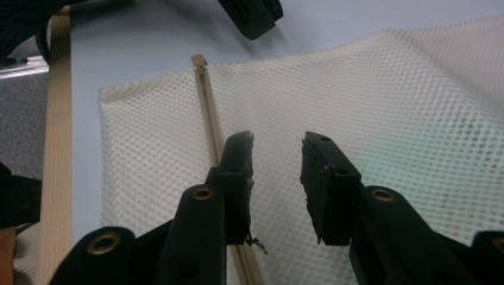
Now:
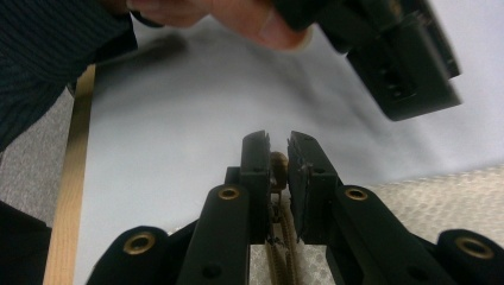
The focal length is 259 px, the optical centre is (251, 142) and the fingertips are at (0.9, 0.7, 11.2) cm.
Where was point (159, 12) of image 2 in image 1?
out of view
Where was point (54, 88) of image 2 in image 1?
[44, 12]
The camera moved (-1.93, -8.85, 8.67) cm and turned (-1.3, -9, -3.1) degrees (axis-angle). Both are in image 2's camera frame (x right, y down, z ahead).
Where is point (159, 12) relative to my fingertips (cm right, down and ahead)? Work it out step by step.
In image 1: out of view, so can't triangulate
Estimated depth ≈ 12.0 cm
Right of the camera = (x − centre x) × depth ÷ focal length = (159 − 251) × 12.0 ÷ 259 = -4.3 cm
Down from the camera = (y − centre y) × depth ÷ focal length = (12 − 142) × 12.0 ÷ 259 = -6.0 cm
Offset = (right, down, depth) − fingertips = (-4.3, -6.0, 12.0) − (0.9, 0.7, 11.2) = (-5.2, -6.7, 0.8) cm
If I closed now, would that point be between the fingertips? no
